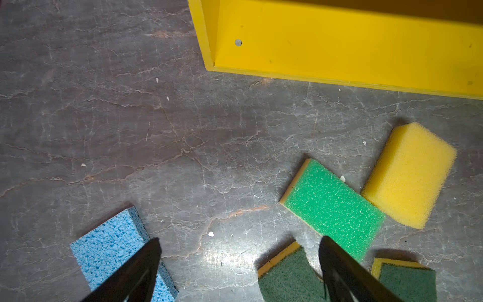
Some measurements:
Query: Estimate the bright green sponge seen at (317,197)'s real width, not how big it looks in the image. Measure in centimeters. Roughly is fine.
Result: Approx. 7 centimeters
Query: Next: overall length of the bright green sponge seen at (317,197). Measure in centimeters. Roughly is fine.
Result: Approx. 12 centimeters
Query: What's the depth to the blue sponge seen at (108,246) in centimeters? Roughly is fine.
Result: Approx. 20 centimeters
